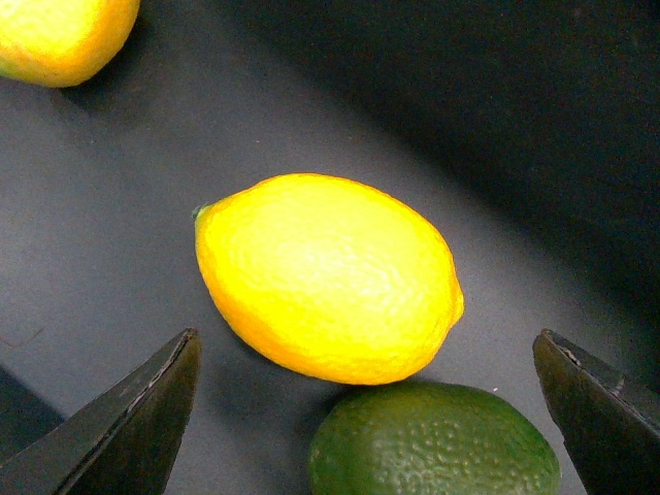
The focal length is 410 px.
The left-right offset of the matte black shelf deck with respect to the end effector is 4.1 inches to the left.
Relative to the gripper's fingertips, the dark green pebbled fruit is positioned 0.9 inches to the right, 1.6 inches down and 0.0 inches forward.
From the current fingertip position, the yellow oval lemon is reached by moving 0.3 inches to the left, 0.2 inches up and 0.8 inches forward.
